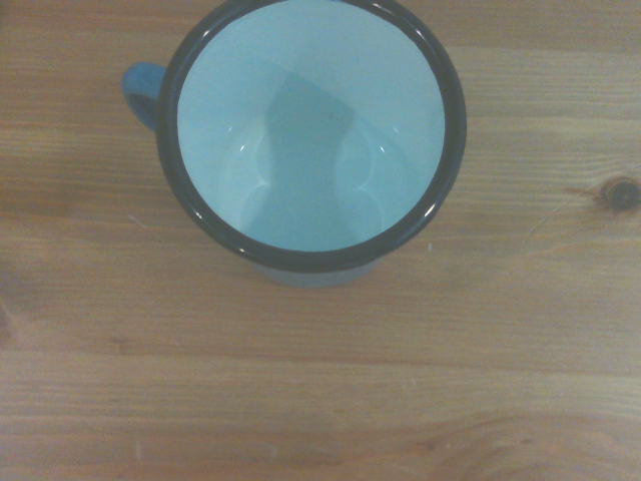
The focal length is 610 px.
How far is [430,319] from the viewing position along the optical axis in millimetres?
241

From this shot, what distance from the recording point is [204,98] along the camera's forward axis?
19.9cm

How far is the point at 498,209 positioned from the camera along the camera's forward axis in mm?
252

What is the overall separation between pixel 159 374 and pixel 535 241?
0.159 m

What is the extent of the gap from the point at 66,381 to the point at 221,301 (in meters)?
0.065

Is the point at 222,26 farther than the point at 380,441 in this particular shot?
No

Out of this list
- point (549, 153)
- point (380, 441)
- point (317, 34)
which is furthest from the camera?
point (549, 153)

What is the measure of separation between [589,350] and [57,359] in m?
0.207

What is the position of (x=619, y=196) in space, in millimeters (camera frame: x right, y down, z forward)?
(125, -18, 255)

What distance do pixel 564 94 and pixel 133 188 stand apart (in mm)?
188

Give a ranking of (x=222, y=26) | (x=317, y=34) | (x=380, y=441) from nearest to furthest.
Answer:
(x=222, y=26)
(x=317, y=34)
(x=380, y=441)

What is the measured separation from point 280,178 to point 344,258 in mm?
86

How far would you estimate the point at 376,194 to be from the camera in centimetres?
24.7

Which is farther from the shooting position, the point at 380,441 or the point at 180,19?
the point at 180,19

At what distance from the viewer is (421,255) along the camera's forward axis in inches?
9.72

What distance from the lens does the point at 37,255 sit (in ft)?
0.801

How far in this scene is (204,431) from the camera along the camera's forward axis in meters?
0.230

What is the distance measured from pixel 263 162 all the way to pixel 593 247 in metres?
0.139

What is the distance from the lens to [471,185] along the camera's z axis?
254 millimetres

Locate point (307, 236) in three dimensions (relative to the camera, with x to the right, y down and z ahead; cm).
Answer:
(-0.5, -0.1, 24.4)

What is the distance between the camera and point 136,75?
0.657ft

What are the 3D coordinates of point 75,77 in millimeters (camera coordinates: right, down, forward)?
(-105, -69, 262)
